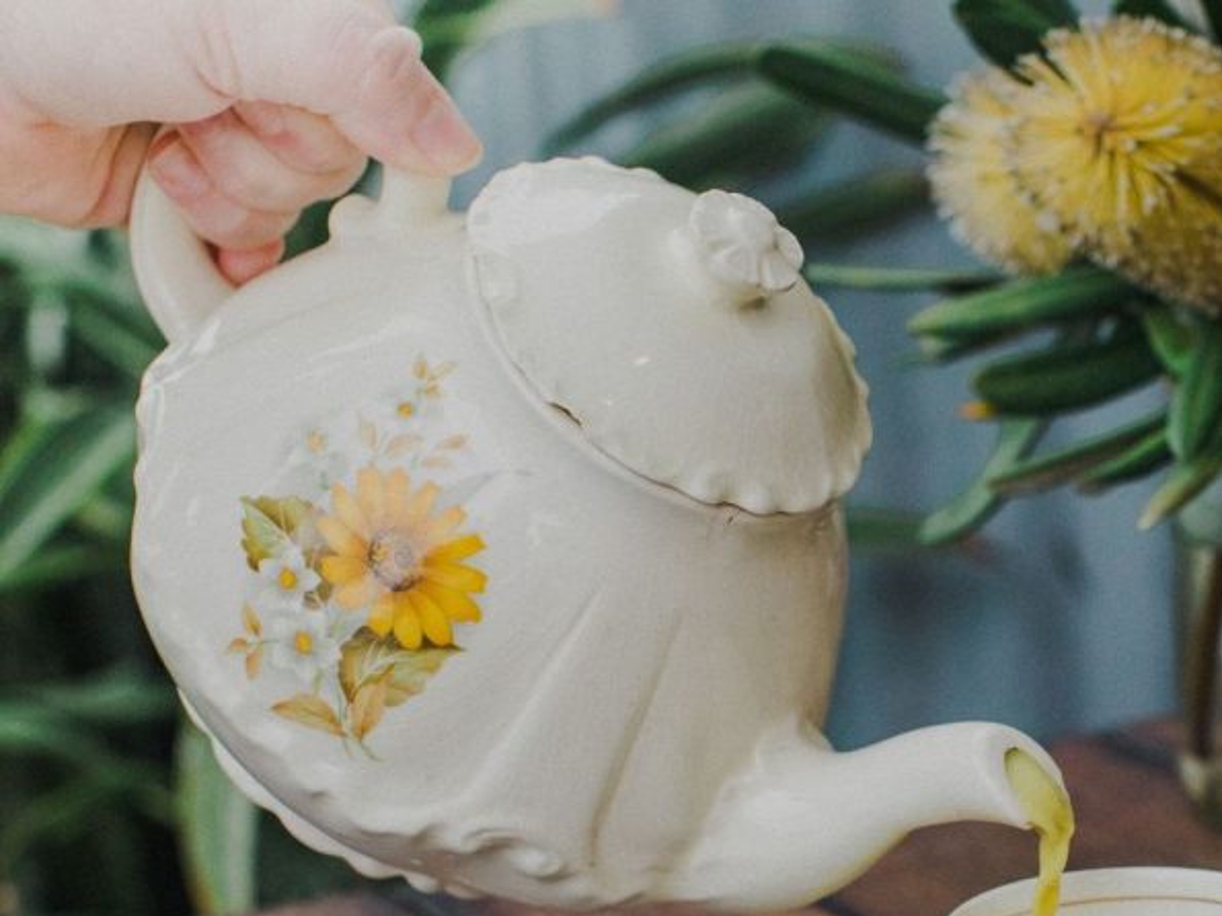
How much length does the teapot lid at (674, 331) have? (in inches) Number only.
3.6
Quick one: is the ceramic teapot at (524, 545) under 6 inches wide? Return a boolean.
false
Could you tell me how far apart the ceramic teapot at (524, 545) and the teapot lid at (674, 331) really are? (in inches) Number only.
2.1
Camera-to-teapot lid at (674, 331) range? (in inches) Number only.
29.2
Checking: how far is the ceramic teapot at (524, 545) from my camera right now? (in inches) Number only.
29.3
